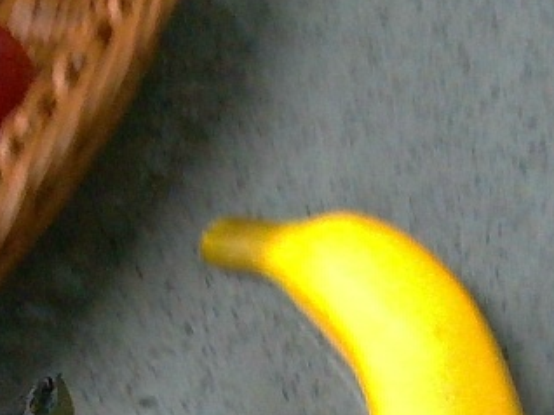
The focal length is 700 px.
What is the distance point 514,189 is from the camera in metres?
0.219

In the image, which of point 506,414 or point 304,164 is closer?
point 506,414

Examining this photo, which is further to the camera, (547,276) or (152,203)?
(152,203)

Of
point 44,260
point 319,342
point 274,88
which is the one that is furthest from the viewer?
point 274,88

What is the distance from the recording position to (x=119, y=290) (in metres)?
0.223

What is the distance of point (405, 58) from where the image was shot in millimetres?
253

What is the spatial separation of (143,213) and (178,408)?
0.069 metres

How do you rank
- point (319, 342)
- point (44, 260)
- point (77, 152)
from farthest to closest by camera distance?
1. point (44, 260)
2. point (319, 342)
3. point (77, 152)

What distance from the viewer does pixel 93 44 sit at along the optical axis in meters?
0.181

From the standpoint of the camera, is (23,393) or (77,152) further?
(23,393)

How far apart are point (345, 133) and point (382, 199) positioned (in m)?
0.029

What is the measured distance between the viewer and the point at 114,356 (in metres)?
0.211

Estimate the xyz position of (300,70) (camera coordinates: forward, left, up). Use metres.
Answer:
(0.258, -0.009, 0.050)

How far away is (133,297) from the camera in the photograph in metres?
0.221

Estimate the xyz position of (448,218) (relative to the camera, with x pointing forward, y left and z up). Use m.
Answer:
(0.218, -0.054, -0.004)

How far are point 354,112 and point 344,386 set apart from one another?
3.83 inches

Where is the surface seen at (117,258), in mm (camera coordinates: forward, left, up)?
(229, 53, -17)

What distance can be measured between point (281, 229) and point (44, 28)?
127 mm

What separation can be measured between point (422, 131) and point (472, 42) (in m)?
0.042

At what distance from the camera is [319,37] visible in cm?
26.5

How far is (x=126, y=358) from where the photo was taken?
21.0 cm

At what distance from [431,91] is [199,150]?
0.274ft

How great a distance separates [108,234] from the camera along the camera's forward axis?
0.768 ft
